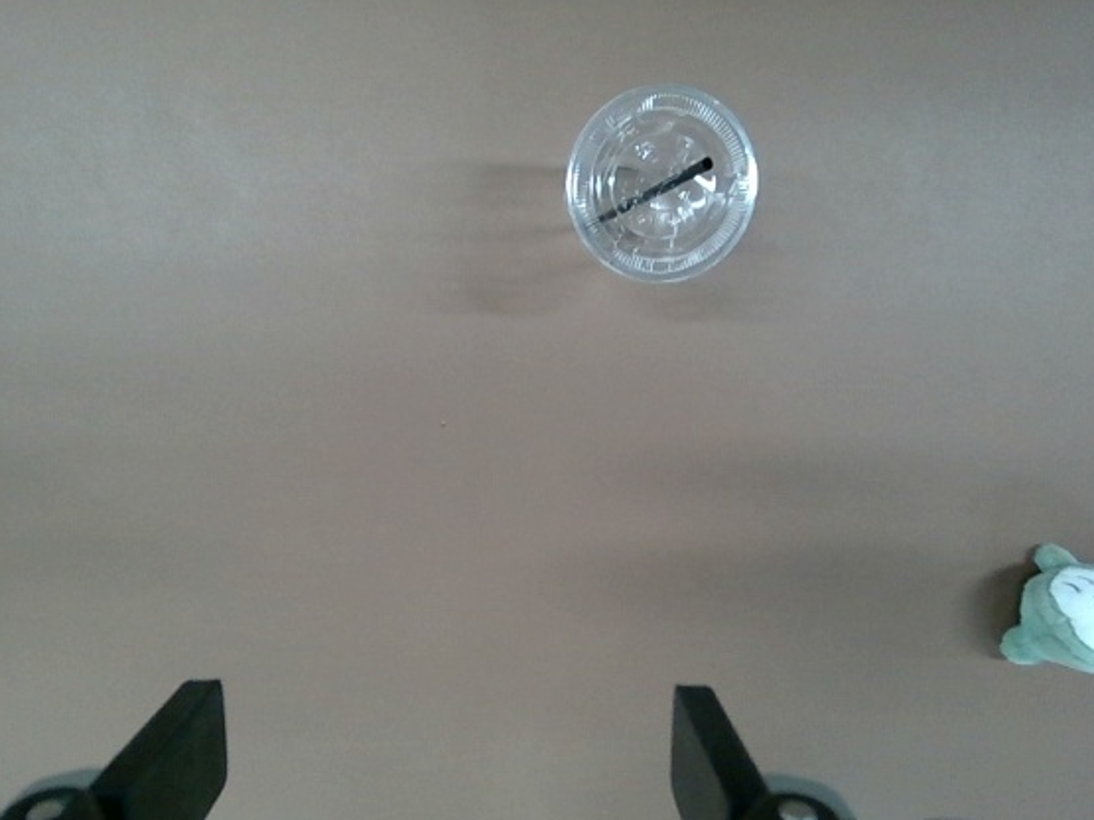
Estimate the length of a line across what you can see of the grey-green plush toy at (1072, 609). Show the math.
True size: about 7.4 cm
Endpoints: (1066, 665), (1079, 561)
Size in the image = sqrt((1079 - 1066)^2 + (665 - 561)^2) = 105 px
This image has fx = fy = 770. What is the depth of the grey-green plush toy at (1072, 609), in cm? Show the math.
Distance from the camera = focal length * true size / size in the image = 770 * 7.4 / 105 = 54.3 cm
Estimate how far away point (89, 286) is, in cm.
53.8
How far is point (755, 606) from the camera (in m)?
0.58
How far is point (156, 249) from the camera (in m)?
0.53
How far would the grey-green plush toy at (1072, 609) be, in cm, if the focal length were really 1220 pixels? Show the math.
Distance from the camera = focal length * true size / size in the image = 1220 * 7.4 / 105 = 86.0 cm
